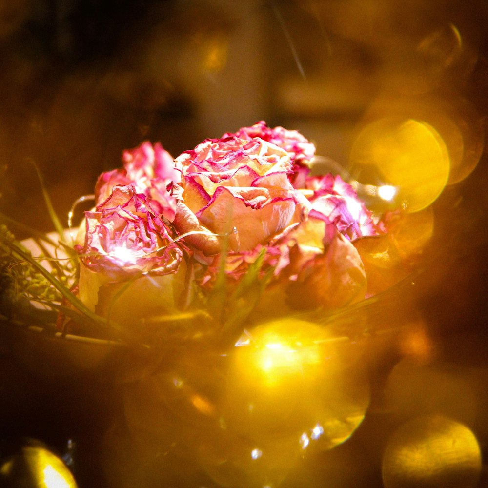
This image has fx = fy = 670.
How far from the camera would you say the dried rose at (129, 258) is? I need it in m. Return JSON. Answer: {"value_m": 0.199}
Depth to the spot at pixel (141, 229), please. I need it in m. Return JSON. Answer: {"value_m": 0.203}
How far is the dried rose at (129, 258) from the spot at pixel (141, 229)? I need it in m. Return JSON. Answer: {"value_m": 0.010}
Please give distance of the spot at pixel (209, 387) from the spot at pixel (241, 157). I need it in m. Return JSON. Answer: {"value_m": 0.071}
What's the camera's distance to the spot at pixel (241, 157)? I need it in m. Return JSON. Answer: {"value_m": 0.211}
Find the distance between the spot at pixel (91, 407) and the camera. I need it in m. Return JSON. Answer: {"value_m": 0.203}
